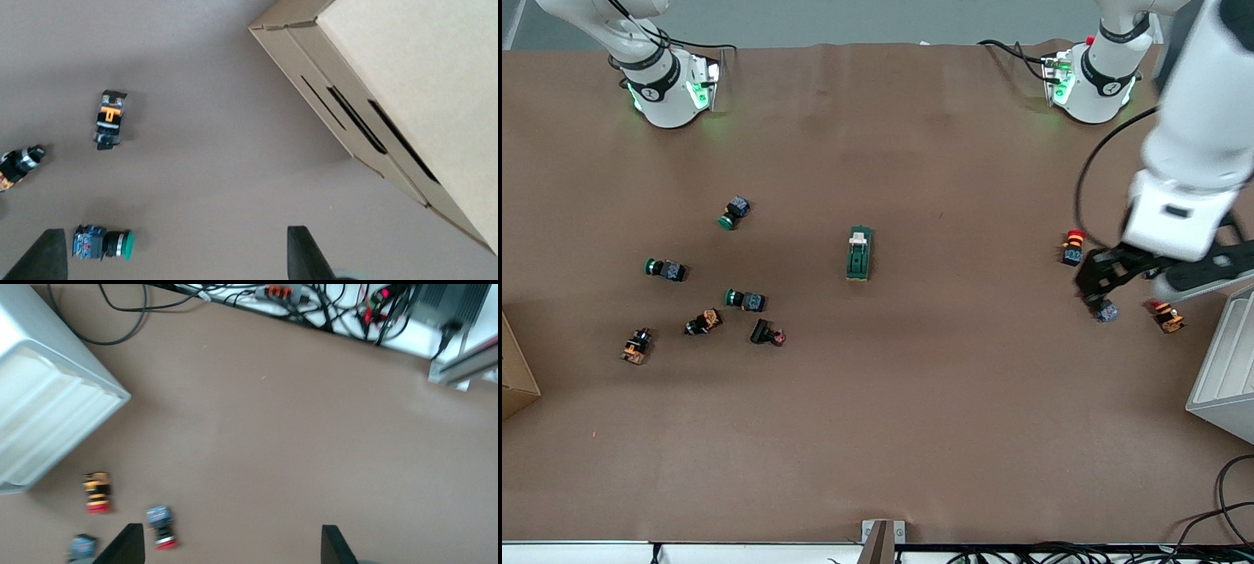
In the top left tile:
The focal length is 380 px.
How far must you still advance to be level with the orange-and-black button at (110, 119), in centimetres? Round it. 31 centimetres
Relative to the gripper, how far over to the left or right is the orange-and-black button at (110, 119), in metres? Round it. left: 0.10 metres
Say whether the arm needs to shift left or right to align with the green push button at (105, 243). left
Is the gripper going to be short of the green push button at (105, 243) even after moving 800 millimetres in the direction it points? nope
